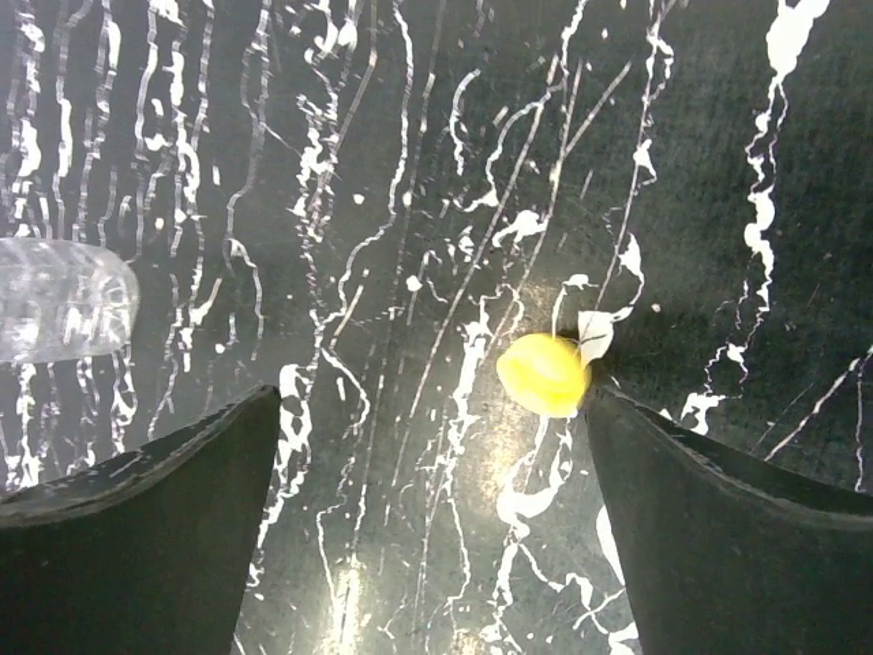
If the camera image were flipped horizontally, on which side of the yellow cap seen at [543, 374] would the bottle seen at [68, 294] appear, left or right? right
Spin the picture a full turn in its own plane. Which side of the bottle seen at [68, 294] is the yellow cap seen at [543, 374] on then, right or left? right
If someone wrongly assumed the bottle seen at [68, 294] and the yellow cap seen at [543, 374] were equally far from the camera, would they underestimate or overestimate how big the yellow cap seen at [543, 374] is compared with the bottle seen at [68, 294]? overestimate
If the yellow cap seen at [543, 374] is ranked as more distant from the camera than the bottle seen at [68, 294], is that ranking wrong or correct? wrong
